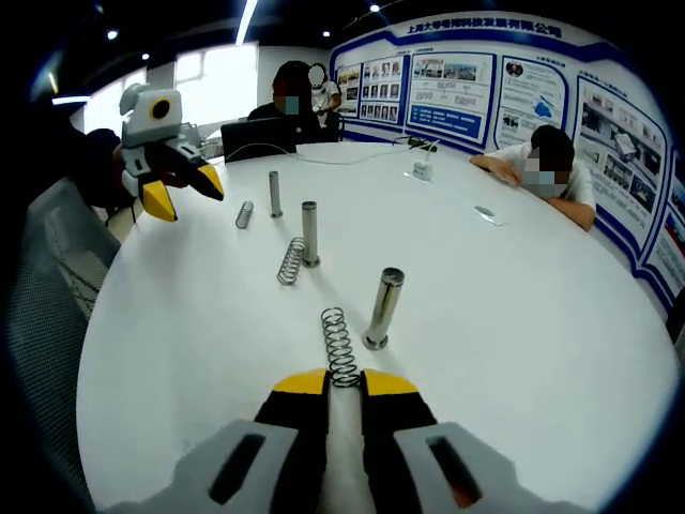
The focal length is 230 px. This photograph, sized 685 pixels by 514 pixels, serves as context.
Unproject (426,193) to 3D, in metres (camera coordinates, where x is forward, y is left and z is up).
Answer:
(0.385, -0.149, 0.132)

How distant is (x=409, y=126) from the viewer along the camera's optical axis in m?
2.394

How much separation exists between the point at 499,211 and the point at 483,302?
305mm

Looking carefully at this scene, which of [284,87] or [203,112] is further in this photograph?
[203,112]

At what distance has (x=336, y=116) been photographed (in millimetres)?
2026

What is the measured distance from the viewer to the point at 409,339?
143 mm

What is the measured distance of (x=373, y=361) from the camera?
0.423ft

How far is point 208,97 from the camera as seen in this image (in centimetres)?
272.6

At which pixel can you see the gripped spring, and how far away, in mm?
[340,344], 138 mm

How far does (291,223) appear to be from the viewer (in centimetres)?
25.9

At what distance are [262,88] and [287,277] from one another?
477.3cm

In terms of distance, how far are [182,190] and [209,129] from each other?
435.4 cm

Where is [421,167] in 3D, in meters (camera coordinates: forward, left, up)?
(0.434, -0.161, 0.208)

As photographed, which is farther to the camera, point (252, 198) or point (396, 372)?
point (252, 198)

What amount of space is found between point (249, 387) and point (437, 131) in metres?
2.732

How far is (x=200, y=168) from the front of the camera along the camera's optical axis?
7.15 inches

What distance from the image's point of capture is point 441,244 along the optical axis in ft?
0.801

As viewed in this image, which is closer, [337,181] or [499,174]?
[337,181]
